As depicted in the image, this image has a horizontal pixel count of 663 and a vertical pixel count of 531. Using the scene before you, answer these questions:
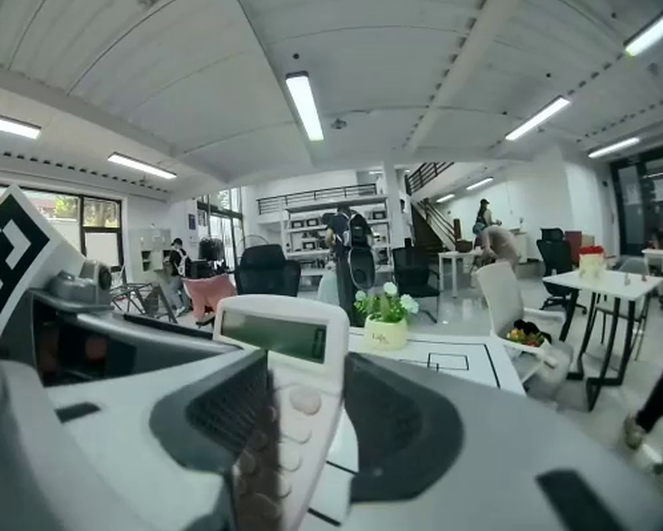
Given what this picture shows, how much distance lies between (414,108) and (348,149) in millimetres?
1411

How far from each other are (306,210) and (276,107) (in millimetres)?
1801

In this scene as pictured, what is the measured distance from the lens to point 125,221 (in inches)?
106.78

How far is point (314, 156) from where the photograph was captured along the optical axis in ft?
11.399

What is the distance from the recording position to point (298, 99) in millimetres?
1528

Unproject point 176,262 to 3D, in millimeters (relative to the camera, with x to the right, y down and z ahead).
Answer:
(-3173, -29, 3446)

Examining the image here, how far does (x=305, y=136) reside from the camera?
2600 millimetres

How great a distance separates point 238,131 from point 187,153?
1017 millimetres

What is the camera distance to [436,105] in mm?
2084

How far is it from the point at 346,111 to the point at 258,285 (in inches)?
97.88

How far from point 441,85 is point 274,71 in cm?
191.1

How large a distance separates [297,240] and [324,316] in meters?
3.523

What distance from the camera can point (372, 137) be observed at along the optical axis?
3.039m

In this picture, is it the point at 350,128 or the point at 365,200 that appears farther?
the point at 365,200

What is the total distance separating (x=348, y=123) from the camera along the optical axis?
2.549m

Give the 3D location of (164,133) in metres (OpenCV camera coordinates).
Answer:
(-2.208, -1.775, 1.848)

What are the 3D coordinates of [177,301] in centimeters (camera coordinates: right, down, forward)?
(-298.3, 73.9, 327.0)

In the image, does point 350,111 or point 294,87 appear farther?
point 350,111

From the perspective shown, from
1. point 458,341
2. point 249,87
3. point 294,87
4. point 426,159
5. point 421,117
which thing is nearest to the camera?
point 458,341

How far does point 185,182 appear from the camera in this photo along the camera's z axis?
3.456 metres

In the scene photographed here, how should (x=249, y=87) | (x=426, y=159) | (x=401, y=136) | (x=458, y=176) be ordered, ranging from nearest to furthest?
1. (x=249, y=87)
2. (x=401, y=136)
3. (x=426, y=159)
4. (x=458, y=176)

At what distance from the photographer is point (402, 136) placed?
120.01 inches

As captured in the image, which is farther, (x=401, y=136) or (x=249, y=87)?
(x=401, y=136)
